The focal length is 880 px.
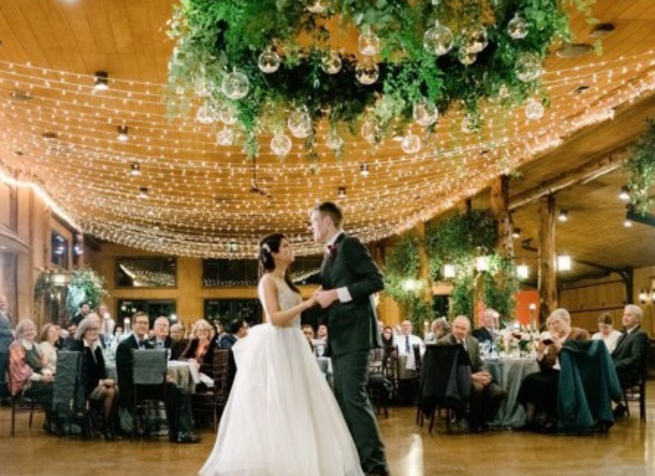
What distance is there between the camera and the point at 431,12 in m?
4.13

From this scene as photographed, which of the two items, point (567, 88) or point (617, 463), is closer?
point (617, 463)

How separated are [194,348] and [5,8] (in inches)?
163

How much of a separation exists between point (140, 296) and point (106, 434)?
18.3m

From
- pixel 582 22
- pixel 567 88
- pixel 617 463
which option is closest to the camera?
pixel 617 463

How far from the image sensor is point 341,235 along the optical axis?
17.0ft

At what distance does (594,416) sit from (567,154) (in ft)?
21.6

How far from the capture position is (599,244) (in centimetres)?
2090

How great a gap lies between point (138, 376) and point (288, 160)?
5.78m

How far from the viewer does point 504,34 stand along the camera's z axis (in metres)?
4.37

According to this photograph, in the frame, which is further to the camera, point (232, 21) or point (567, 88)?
point (567, 88)

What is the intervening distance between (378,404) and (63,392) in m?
3.97

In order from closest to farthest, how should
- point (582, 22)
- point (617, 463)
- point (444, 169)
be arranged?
point (617, 463)
point (582, 22)
point (444, 169)

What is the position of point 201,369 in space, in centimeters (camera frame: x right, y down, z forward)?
(-133, 139, 940)

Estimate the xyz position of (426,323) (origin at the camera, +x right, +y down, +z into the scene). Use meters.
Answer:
(1.95, 1.69, 17.29)

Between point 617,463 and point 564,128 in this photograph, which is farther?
point 564,128

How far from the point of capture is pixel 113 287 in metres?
26.0

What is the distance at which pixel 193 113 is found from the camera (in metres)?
9.98

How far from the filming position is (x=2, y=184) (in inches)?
550

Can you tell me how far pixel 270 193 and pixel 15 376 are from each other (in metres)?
7.52

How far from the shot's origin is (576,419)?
25.2 ft

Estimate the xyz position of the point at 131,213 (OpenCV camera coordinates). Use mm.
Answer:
(-3834, -476, 17346)

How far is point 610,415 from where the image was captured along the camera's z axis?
7.72 metres
